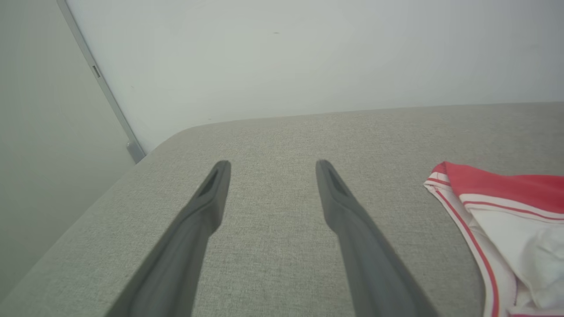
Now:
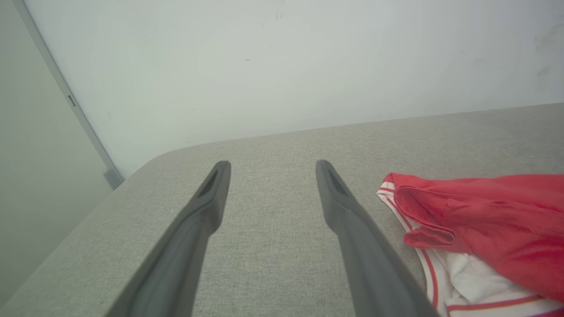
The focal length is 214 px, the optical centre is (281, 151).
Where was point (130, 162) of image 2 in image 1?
[152, 136]
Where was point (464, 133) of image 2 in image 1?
[519, 125]
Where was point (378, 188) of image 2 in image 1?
[425, 178]
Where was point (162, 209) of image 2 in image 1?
[187, 184]
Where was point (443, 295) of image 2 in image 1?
[505, 302]
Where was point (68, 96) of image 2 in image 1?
[93, 66]
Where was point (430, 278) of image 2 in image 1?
[489, 282]
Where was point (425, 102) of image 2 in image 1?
[467, 90]
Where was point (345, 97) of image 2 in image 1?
[378, 80]
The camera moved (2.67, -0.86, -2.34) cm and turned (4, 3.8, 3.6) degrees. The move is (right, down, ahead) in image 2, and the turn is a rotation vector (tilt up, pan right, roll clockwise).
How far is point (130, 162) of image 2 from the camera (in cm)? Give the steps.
Match in image 1: (152, 136)
Lens distortion: small
Without the rotation = (152, 136) rotated by (-4, -3.8, -3.6) degrees = (132, 160)
Parallax in x = 132 - 130 = 2 px, too small to triangulate
Depth ≈ 83.0 cm
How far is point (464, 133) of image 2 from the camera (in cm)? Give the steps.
Match in image 1: (519, 125)
Lens distortion: too large to triangulate
Depth ≈ 36.3 cm
